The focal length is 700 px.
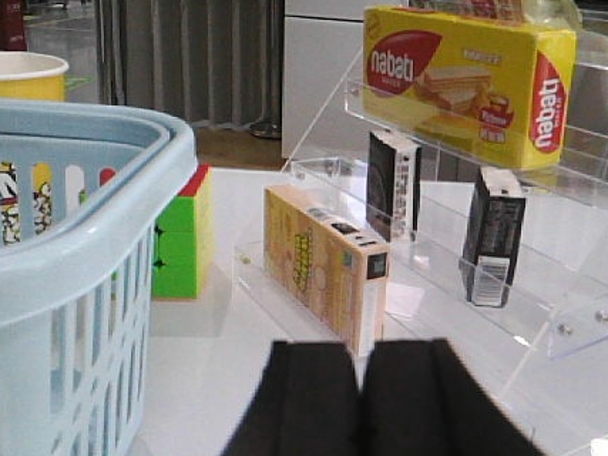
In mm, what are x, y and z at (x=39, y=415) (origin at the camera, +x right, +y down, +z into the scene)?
(-94, 67, 261)

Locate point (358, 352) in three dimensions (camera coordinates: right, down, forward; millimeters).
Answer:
(39, 88, 501)

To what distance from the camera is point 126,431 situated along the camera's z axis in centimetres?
38.8

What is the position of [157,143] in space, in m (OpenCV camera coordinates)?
(-0.072, -0.042, 0.350)

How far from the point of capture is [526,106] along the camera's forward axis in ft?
1.449

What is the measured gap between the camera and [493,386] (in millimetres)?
487

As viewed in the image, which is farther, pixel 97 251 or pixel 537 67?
pixel 537 67

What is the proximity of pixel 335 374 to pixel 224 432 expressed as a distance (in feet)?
1.150

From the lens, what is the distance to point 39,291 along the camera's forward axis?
0.219 meters

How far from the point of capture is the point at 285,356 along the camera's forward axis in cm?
10.8

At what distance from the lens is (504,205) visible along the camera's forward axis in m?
0.402

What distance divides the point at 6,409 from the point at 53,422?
3.2 cm

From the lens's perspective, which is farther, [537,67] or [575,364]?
[575,364]

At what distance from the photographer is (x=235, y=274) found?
0.629m

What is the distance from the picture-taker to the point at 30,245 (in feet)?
0.731

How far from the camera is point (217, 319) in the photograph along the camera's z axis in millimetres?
560

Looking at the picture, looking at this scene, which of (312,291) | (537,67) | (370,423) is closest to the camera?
(370,423)

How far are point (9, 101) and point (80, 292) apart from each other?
0.218m

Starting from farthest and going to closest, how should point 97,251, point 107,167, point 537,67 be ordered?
point 537,67, point 107,167, point 97,251

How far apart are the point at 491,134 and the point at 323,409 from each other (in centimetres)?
40.9

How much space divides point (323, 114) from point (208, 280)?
178mm

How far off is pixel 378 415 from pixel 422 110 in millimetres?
463

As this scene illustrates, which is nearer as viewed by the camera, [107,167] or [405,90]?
[107,167]
